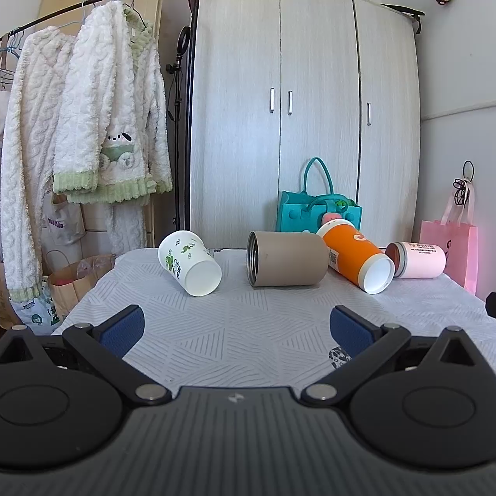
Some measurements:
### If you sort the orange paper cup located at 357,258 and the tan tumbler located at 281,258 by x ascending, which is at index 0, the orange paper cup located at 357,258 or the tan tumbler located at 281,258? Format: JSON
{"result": "the tan tumbler"}

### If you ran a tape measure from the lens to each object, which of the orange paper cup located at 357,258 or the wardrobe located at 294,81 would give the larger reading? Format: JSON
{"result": "the wardrobe"}

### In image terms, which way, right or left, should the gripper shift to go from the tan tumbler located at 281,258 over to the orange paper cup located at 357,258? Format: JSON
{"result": "right"}

